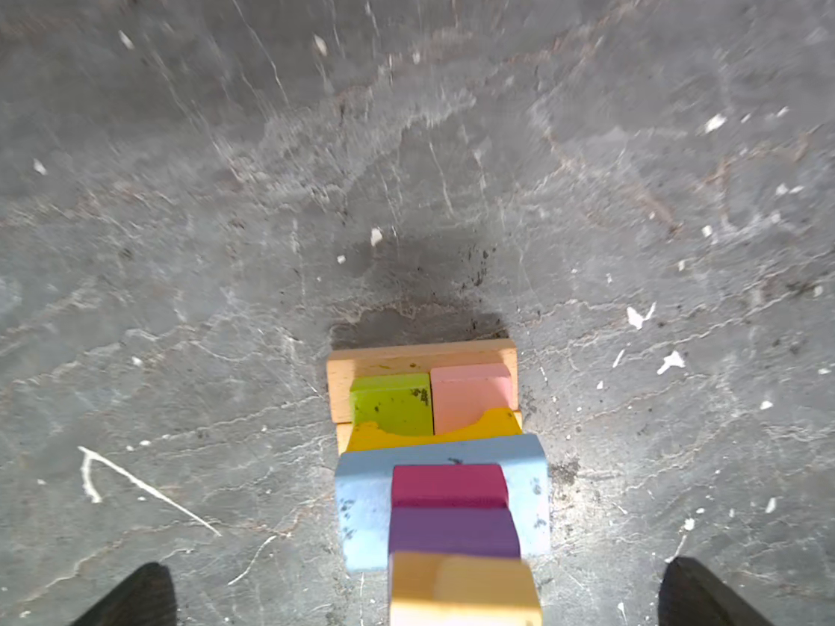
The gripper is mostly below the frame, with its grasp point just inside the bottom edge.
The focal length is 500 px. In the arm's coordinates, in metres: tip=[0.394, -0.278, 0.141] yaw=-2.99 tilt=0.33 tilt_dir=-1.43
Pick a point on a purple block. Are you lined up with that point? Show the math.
Purple block: at (441, 530)
Spot straight below the gripper: (413, 556)
Gap right in the picture ≈ 0.006 m
Gap up in the picture ≈ 0.000 m
Picture right, in the arm's axes = (cos(yaw), sin(yaw)) = (cos(-2.99), sin(-2.99)) = (-0.989, -0.151)
Picture up, in the arm's axes = (-sin(yaw), cos(yaw)) = (0.151, -0.989)
Move = gap right × picture right + gap up × picture up = 0.006 × (-0.989, -0.151) + 0.000 × (0.151, -0.989) = (-0.006, -0.001) m
New position = tip + move = (0.394, -0.278) + (-0.006, -0.001) = (0.388, -0.279) m
Distance to move = √((-0.006)² + (-0.001)²) = 0.006 m
Lined up (within 0.02 m)? 0.006 < 0.02, so yes
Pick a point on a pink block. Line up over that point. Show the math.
Pink block: at (476, 387)
Spot straight below the gripper: (413, 556)
Gap right in the picture ≈ 0.023 m
Gap up in the picture ≈ 0.013 m
Picture right, in the arm's axes = (cos(yaw), sin(yaw)) = (cos(-2.99), sin(-2.99)) = (-0.989, -0.151)
Picture up, in the arm's axes = (-sin(yaw), cos(yaw)) = (0.151, -0.989)
Move = gap right × picture right + gap up × picture up = 0.023 × (-0.989, -0.151) + 0.013 × (0.151, -0.989) = (-0.021, -0.016) m
New position = tip + move = (0.394, -0.278) + (-0.021, -0.016) = (0.373, -0.294) m
Distance to move = √((-0.021)² + (-0.016)²) = 0.026 m
Lined up before moving (within 0.02 m)? 0.026 ≥ 0.02, so no
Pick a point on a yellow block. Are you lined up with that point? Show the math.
Yellow block: at (466, 618)
Spot straight below the gripper: (413, 556)
Gap right in the picture ≈ 0.010 m
Gap up in the picture ≈ -0.006 m
Picture right, in the arm's axes = (cos(yaw), sin(yaw)) = (cos(-2.99), sin(-2.99)) = (-0.989, -0.151)
Picture up, in the arm's axes = (-sin(yaw), cos(yaw)) = (0.151, -0.989)
Move = gap right × picture right + gap up × picture up = 0.010 × (-0.989, -0.151) + (-0.006) × (0.151, -0.989) = (-0.011, 0.004) m
New position = tip + move = (0.394, -0.278) + (-0.011, 0.004) = (0.383, -0.274) m
Distance to move = √((-0.011)² + 0.004²) = 0.012 m
Lined up (within 0.02 m)? 0.012 < 0.02, so yes
